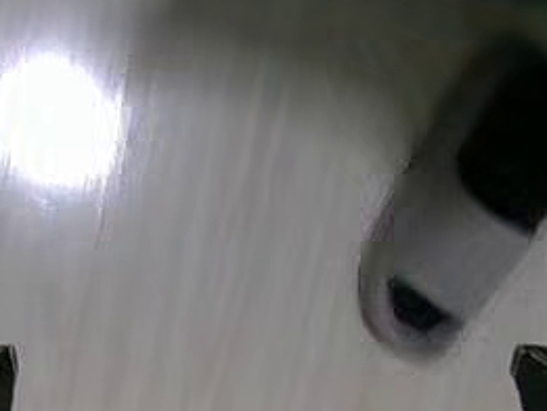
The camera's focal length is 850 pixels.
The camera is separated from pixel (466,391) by 728 mm.
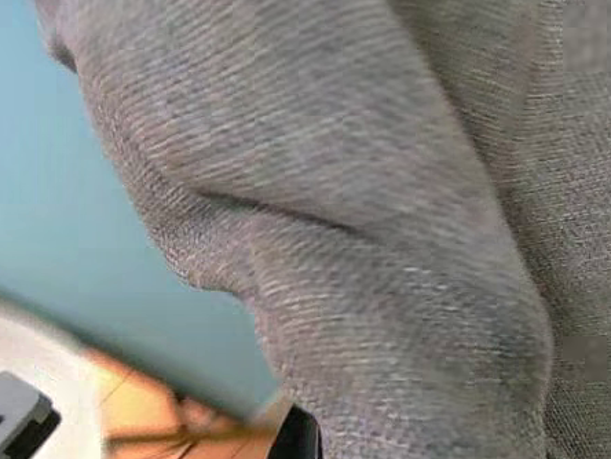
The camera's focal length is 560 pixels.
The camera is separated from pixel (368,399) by 60 mm.
